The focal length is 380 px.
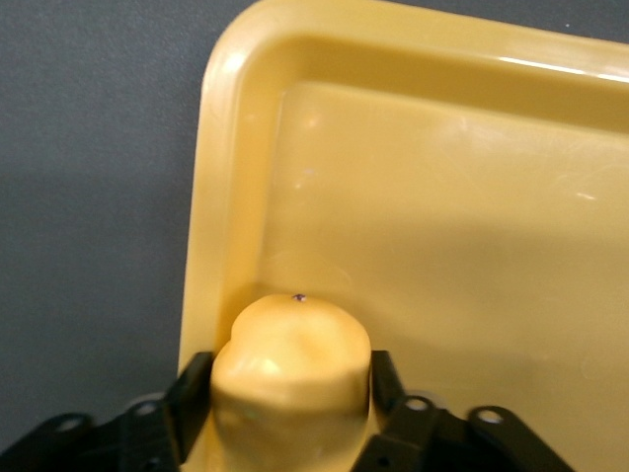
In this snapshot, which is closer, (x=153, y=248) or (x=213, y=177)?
(x=213, y=177)

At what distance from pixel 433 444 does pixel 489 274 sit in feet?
0.323

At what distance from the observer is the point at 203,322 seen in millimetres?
153

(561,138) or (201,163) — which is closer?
(201,163)

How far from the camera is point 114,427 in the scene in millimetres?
111

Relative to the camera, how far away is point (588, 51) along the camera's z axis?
135mm

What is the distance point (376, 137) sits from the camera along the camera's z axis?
164 mm

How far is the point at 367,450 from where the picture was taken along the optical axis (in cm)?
8.6

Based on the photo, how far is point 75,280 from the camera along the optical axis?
17.9 centimetres

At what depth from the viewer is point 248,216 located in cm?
15.9

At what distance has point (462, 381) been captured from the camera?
0.608 feet

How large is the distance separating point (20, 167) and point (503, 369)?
0.242 metres

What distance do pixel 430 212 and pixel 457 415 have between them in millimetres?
104

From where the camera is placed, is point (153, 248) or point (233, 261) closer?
point (233, 261)

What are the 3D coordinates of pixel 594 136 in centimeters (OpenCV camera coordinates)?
(12.2, -4.3, 16.4)

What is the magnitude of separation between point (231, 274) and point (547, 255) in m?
0.142

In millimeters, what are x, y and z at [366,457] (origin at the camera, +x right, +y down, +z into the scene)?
(12, 49, 84)

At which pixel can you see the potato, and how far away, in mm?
(291,370), 129 mm
